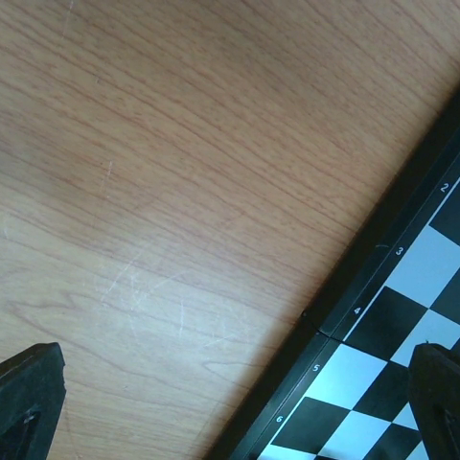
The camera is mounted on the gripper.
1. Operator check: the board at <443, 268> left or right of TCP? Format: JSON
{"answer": "right"}
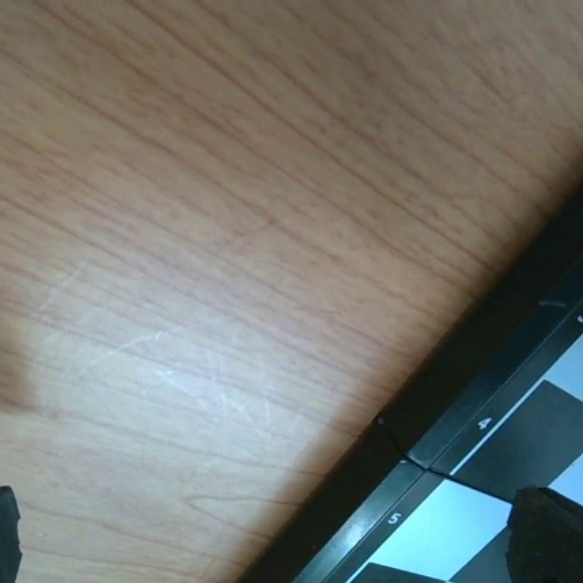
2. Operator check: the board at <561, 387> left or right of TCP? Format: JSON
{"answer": "right"}
